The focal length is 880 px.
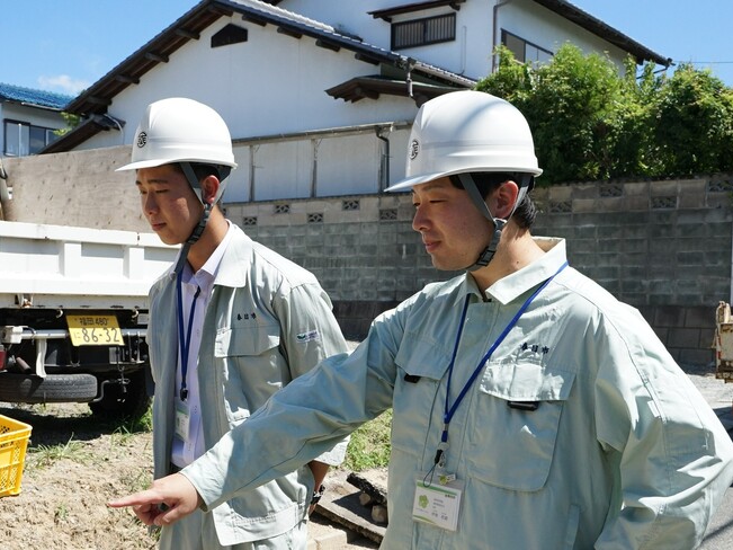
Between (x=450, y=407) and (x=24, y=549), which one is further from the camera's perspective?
(x=24, y=549)

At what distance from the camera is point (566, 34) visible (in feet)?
74.4

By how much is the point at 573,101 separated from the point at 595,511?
14.3 meters

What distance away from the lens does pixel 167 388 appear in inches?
117

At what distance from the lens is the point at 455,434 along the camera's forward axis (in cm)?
204

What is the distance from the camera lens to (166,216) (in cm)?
302

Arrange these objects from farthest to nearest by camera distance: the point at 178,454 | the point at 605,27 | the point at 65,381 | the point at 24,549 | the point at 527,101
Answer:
1. the point at 605,27
2. the point at 527,101
3. the point at 65,381
4. the point at 24,549
5. the point at 178,454

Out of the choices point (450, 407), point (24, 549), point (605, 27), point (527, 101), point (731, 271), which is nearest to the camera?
point (450, 407)

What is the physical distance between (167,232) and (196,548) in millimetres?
1055

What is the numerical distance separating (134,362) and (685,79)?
34.6ft

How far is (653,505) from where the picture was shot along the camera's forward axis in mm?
1732

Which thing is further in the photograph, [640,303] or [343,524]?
[640,303]

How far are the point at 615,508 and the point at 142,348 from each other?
5.85 meters

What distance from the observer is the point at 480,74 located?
20023 mm

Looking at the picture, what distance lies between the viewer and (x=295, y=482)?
296 centimetres

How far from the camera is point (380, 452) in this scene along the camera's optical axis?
7203 mm

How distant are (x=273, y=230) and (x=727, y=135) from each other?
949 cm

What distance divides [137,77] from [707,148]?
15714 millimetres

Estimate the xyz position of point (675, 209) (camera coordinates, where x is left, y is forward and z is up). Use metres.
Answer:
(-4.85, 13.88, 1.03)

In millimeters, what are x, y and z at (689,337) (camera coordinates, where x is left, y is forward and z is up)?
(-5046, 13789, -976)

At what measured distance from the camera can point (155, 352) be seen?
3.13 metres

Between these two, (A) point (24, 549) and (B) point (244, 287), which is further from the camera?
(A) point (24, 549)

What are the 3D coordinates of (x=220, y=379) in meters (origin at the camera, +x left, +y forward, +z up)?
(0.48, 2.93, -0.34)
